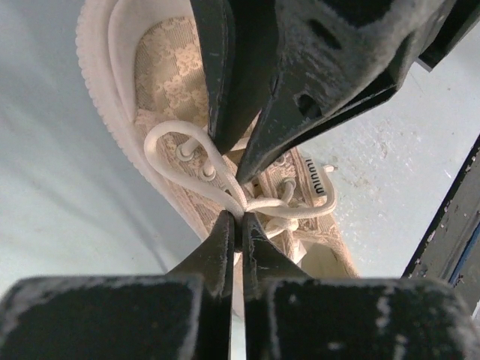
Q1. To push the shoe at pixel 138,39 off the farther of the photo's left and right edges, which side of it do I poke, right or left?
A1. left

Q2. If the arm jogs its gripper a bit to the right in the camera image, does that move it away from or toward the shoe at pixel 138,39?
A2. away from

